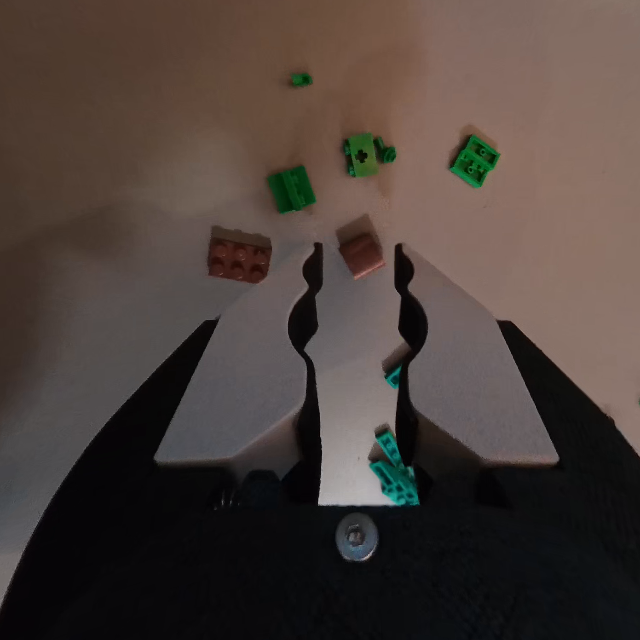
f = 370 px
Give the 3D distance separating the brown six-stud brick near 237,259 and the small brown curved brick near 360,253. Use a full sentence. Taking depth into account, the brown six-stud brick near 237,259 and the small brown curved brick near 360,253 are 52 millimeters apart.
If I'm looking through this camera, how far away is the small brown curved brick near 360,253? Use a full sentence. From the look of it, the small brown curved brick near 360,253 is 159 millimeters from the camera.
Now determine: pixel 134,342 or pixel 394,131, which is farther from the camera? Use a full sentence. Between pixel 134,342 and pixel 394,131, the more distant from the lens is pixel 134,342.
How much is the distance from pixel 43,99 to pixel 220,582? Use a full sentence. A string stretched from pixel 43,99 to pixel 220,582 would measure 166 millimeters.
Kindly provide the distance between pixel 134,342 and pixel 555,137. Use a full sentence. Between pixel 134,342 and pixel 555,137, the distance is 209 millimeters.
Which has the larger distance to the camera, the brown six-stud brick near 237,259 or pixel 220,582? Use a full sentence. As for the brown six-stud brick near 237,259 and pixel 220,582, the farther away is the brown six-stud brick near 237,259.
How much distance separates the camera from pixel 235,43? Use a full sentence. From where the picture was taken, pixel 235,43 is about 131 millimeters away.
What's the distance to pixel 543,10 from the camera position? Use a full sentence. Pixel 543,10 lies at roughly 128 millimeters from the camera.
